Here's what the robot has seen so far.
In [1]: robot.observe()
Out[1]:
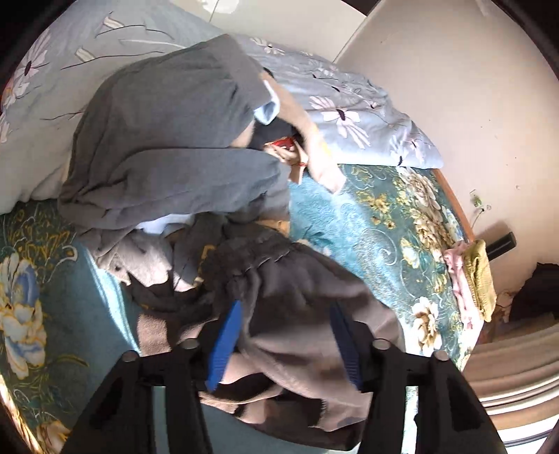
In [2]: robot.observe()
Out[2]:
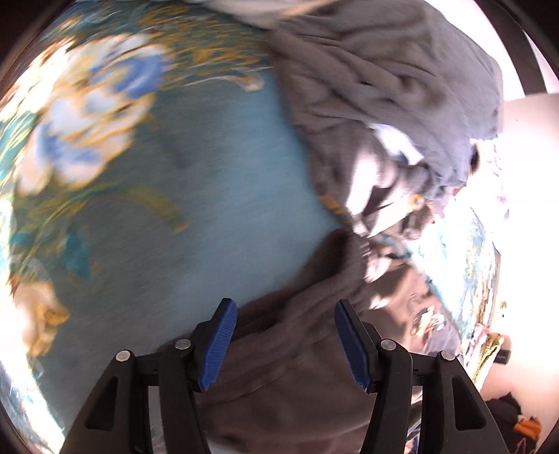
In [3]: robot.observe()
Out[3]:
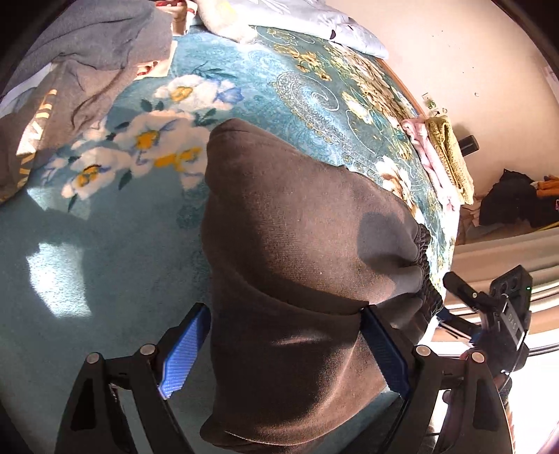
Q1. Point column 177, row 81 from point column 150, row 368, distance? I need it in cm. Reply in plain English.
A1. Between point column 177, row 81 and point column 150, row 368, the distance is 27.6 centimeters.

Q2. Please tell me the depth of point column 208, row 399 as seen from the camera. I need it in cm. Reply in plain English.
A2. From the lens, point column 208, row 399 is about 13.7 centimeters away.

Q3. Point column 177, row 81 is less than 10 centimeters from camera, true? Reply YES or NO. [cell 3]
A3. NO

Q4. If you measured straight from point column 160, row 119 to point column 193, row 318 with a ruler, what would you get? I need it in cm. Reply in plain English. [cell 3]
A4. The distance of point column 160, row 119 from point column 193, row 318 is about 19.3 centimeters.

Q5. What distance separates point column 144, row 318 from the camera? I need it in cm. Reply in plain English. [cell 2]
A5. Point column 144, row 318 lies at roughly 15.2 centimeters from the camera.

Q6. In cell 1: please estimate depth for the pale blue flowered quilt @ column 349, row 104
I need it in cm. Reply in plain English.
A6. The camera sees the pale blue flowered quilt @ column 349, row 104 at a depth of 50.0 centimeters.

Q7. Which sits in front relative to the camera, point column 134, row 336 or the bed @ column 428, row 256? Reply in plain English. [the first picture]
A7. For point column 134, row 336 versus the bed @ column 428, row 256, closer to the camera is point column 134, row 336.

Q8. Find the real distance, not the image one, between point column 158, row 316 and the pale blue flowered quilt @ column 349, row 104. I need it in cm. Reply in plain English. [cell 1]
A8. The 3D distance between point column 158, row 316 and the pale blue flowered quilt @ column 349, row 104 comes to 66.0 centimeters.

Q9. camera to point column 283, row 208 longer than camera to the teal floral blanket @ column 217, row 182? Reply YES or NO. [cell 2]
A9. YES

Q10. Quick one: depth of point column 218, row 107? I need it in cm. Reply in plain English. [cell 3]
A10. The image puts point column 218, row 107 at a depth of 19.7 centimeters.

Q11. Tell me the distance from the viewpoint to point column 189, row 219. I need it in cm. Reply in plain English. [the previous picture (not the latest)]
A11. Point column 189, row 219 sits 17.3 centimeters from the camera.

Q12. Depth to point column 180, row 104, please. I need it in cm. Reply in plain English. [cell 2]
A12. From the look of it, point column 180, row 104 is 16.2 centimeters from the camera.

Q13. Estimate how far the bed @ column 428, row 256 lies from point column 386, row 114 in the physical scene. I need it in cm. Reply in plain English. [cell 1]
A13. Point column 386, row 114 and the bed @ column 428, row 256 are 51.0 centimeters apart.

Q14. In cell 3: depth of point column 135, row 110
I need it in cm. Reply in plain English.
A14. The distance from the camera to point column 135, row 110 is 14.8 centimeters.

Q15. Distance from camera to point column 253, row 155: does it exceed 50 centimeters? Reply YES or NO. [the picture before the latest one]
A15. NO

